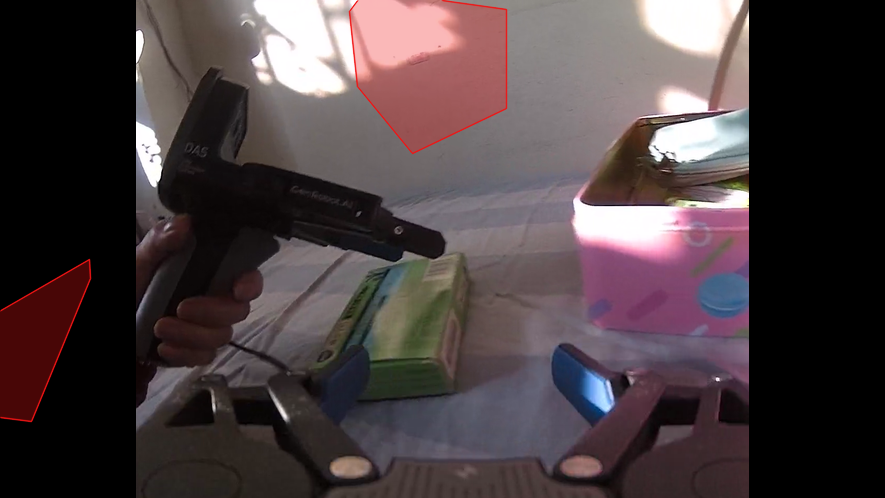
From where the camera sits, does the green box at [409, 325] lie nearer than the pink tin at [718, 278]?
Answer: no
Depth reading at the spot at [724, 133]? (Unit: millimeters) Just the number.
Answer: 283
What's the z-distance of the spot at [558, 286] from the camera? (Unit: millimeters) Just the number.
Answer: 258
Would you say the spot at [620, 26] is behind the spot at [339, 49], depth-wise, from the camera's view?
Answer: no
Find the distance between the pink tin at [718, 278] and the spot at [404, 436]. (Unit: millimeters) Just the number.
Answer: 174
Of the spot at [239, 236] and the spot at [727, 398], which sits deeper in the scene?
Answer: spot at [239, 236]
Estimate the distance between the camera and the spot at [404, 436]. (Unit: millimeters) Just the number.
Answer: 180
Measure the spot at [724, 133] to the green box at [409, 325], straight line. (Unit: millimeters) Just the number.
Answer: 325
